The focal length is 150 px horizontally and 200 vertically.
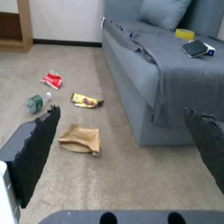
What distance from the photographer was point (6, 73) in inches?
44.94

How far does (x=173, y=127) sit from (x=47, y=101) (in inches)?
27.72

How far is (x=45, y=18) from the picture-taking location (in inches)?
67.91

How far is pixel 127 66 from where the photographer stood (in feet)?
2.57

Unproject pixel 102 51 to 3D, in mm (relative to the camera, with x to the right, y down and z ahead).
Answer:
(-118, -550, 1828)

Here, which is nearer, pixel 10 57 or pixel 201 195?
pixel 201 195

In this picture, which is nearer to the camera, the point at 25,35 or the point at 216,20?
the point at 216,20

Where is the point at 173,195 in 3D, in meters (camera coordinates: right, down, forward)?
(0.227, 0.231, 0.555)

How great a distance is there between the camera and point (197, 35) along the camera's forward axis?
1.15m

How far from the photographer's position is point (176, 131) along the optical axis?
69.8cm

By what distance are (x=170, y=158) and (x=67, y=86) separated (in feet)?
2.50

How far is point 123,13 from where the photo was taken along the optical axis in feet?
5.60

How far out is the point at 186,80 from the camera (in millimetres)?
545

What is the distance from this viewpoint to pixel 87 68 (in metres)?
1.38

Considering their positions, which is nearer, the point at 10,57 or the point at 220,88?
the point at 220,88

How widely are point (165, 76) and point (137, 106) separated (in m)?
0.20

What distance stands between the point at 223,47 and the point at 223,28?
0.36 m
